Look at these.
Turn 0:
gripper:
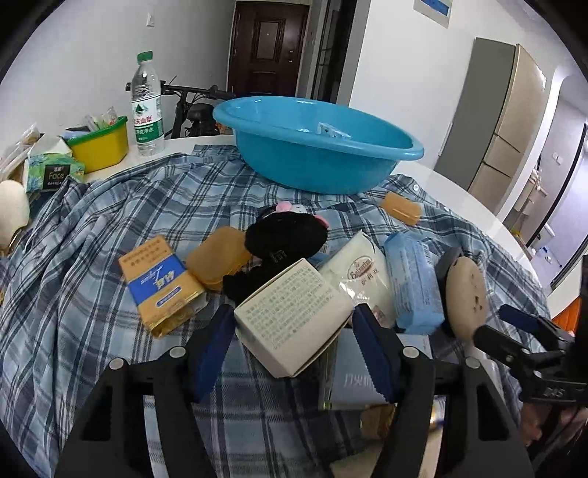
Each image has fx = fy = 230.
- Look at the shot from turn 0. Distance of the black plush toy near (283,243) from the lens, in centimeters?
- 17.2cm.
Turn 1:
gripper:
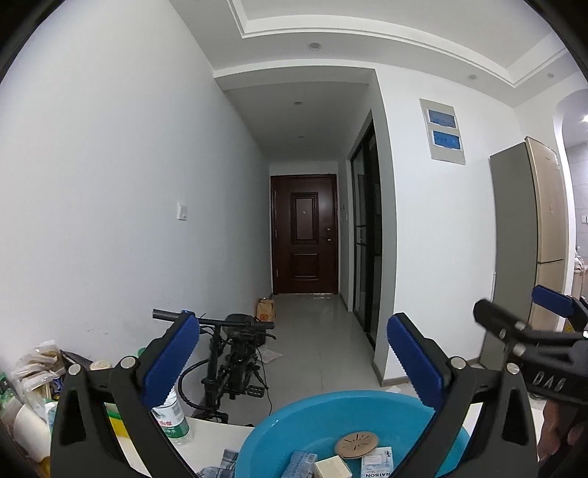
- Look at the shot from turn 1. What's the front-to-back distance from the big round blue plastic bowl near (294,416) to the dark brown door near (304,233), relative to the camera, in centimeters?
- 376.1cm.
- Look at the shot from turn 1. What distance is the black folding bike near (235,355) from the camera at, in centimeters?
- 116.2cm.
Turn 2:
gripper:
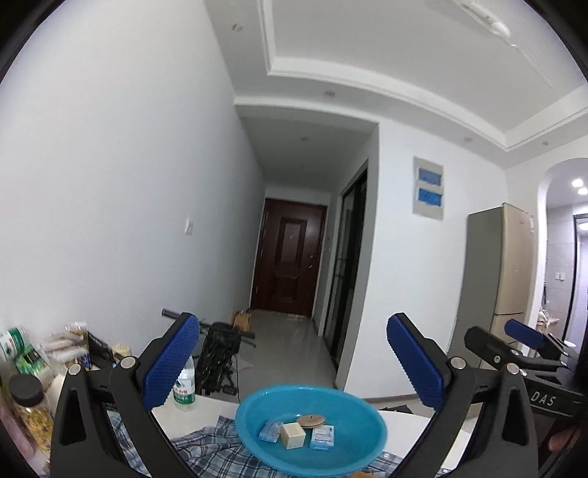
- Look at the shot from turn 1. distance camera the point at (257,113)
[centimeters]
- 215.9cm.
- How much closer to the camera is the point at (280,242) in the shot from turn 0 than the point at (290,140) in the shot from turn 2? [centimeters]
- 219.9cm.
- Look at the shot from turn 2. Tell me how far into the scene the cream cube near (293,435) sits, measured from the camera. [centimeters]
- 38.4cm.
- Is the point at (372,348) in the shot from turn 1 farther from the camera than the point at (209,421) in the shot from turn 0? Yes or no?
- Yes.
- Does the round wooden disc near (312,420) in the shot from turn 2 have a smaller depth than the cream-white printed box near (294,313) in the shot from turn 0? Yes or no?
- No.
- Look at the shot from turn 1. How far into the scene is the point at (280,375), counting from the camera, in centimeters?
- 163.1cm.
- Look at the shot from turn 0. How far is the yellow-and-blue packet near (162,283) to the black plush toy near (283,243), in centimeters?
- 10.5cm.
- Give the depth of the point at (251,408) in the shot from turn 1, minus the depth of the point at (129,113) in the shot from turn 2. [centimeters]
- 63.8cm.
